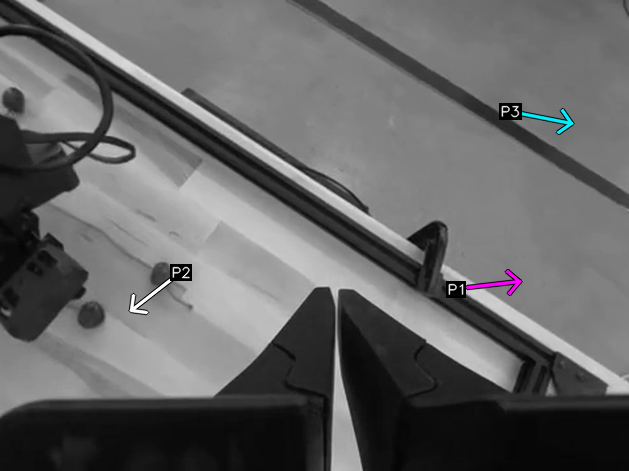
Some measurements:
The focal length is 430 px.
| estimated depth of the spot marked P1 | 1.5 metres |
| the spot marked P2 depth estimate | 0.4 metres |
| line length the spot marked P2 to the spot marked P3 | 1.9 metres |
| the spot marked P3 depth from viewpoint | 1.8 metres |
